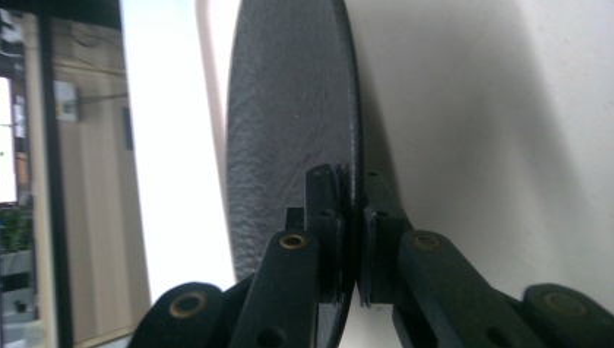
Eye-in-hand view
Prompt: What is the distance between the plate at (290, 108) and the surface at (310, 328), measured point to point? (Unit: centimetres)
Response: Close to 13.7 centimetres.

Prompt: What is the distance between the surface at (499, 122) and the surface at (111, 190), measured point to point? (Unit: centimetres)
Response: Close to 159.2 centimetres.

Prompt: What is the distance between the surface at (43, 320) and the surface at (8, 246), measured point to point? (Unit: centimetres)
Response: Close to 55.1 centimetres.

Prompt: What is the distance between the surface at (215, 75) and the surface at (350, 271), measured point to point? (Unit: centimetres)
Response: Close to 25.4 centimetres.

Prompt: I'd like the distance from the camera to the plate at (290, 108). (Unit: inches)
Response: Approximately 6.8 inches.

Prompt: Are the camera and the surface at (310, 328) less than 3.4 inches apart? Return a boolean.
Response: True

